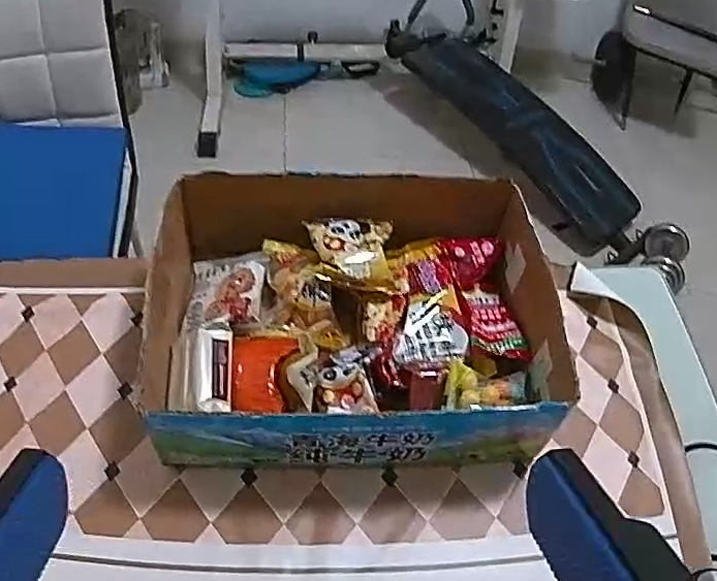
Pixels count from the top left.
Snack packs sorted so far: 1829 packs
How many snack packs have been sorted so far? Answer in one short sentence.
So far, 1829 packs have been sorted.
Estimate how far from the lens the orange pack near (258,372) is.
~1.7 ft
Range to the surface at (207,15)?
~6.7 ft
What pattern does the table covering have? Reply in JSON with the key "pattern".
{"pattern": "diamonds"}
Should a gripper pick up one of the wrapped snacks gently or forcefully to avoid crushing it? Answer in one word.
Gently
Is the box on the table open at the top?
Yes, it's open.
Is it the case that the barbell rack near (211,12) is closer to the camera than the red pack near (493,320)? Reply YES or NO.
NO
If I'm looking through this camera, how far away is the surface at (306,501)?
~1.6 ft
